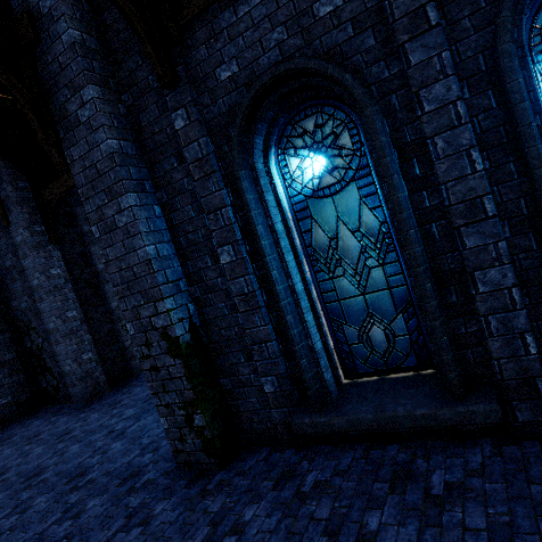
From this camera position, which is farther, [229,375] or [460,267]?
[229,375]

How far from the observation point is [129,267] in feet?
17.9

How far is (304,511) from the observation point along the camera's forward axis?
3.96 meters

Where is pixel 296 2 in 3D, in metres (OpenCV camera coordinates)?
(0.30, -3.03, 4.05)

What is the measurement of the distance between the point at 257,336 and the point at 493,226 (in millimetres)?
3226

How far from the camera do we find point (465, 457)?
385cm

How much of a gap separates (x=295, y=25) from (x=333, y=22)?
0.45m

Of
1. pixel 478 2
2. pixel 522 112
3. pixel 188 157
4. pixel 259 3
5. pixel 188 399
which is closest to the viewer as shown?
pixel 522 112

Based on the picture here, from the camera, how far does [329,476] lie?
4.37 metres

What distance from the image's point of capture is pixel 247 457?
18.0ft

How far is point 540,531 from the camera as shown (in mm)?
2775

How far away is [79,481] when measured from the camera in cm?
677

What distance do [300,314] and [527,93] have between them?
3.36m

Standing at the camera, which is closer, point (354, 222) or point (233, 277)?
point (354, 222)

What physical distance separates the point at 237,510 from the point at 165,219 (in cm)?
399

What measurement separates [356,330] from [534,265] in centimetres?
223

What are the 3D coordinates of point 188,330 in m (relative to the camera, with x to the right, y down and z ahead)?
(-1.19, 0.87, 5.47)

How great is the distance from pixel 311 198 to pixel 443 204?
1718mm

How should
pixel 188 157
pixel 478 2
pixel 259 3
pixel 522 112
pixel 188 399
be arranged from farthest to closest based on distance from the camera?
1. pixel 188 399
2. pixel 188 157
3. pixel 259 3
4. pixel 478 2
5. pixel 522 112

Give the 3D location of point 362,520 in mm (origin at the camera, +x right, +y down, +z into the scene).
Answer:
(906, 2438, 3544)

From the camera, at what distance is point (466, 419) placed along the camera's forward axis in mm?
3698

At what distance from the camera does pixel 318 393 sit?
15.5 ft

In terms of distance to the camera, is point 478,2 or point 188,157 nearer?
point 478,2
